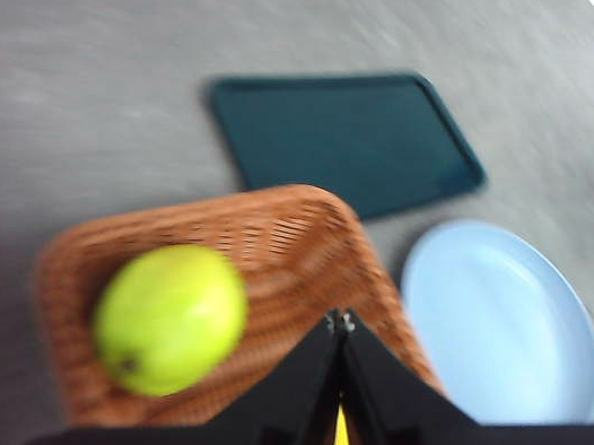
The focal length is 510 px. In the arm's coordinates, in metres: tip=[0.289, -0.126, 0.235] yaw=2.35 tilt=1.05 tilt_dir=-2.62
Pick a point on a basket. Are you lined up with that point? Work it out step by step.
Basket: at (299, 235)
Spot straight below the gripper: below the picture
Offset right in the picture: about 0.046 m
Offset up in the picture: about 0.163 m
Picture right, in the arm's axes = (cos(yaw), sin(yaw)) = (cos(2.35), sin(2.35)) = (-0.703, 0.711)
Picture up, in the arm's axes = (-sin(yaw), cos(yaw)) = (-0.711, -0.703)
Move = offset right * picture right + offset up * picture up = 0.046 * (-0.703, 0.711) + 0.163 * (-0.711, -0.703) = (-0.148, -0.082) m
Target = tip + move = (0.289, -0.126) + (-0.148, -0.082) = (0.141, -0.208) m
Distance to move = sqrt((-0.148)^2 + (-0.082)^2) = 0.169 m
Lined up (within 0.02 m)? 0.169 >= 0.02, so no
